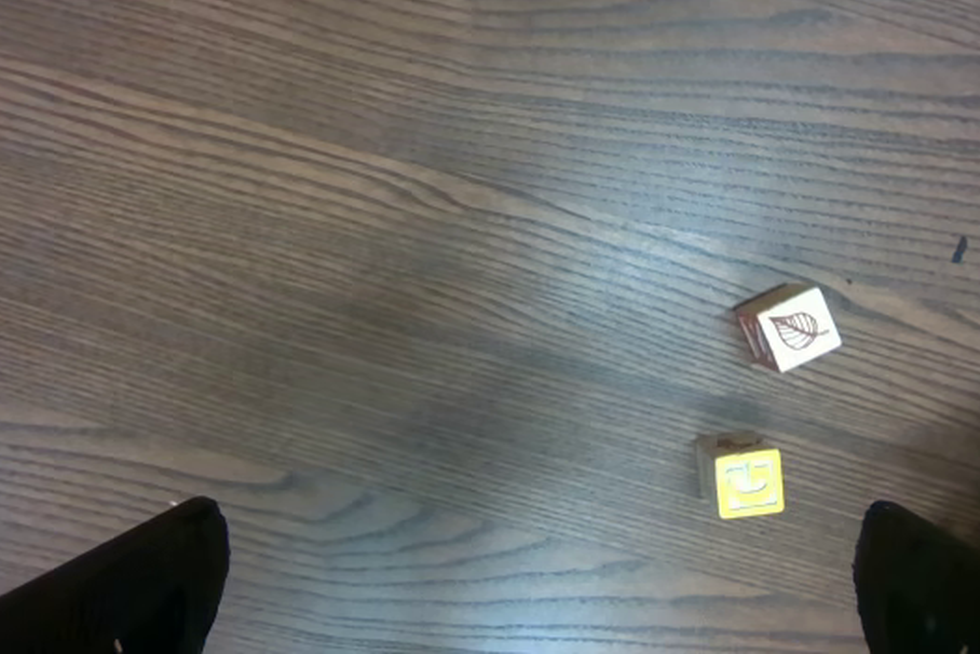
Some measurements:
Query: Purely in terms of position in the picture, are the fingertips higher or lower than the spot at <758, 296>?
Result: lower
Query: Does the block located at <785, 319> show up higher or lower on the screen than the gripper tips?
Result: higher
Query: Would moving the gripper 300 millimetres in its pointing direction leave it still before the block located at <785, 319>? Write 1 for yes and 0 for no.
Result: 0
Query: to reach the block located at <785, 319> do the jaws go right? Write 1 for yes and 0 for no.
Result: 1
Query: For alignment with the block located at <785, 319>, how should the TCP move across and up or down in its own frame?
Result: right by 111 millimetres, down by 45 millimetres
